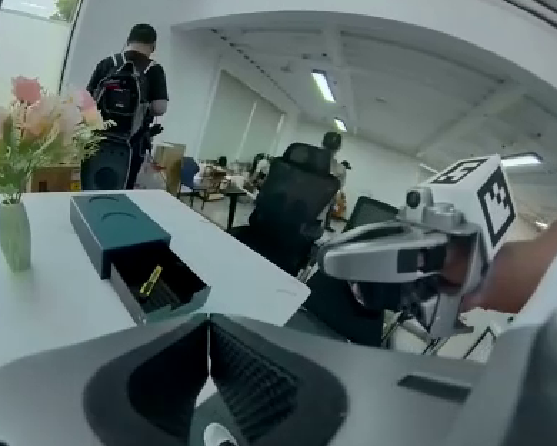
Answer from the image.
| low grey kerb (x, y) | low grey kerb not visible |
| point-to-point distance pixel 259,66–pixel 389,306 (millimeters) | 4759 |
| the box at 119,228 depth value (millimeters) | 346 |
